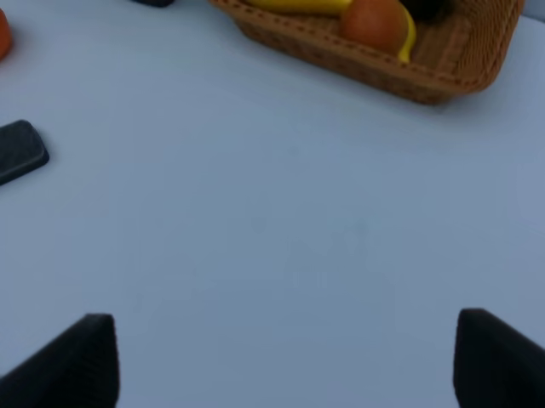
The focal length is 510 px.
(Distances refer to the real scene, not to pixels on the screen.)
1. Please determine how far apart the spot at x=31, y=229 and the spot at x=445, y=103 are. A rough figure will do.
42 centimetres
2. Which is the more distant of the spot at x=48, y=376 and the spot at x=507, y=133?
the spot at x=507, y=133
3. In this image, which is closer: the spot at x=329, y=304 or the spot at x=445, y=103?
the spot at x=329, y=304
4. Give me the range from the camera to the spot at x=135, y=324. A rough figure will do.
41 centimetres
5. If you measured straight from the spot at x=329, y=304 to the spot at x=507, y=133 with a ruler, what would you get? A rough figure will do.
26 centimetres
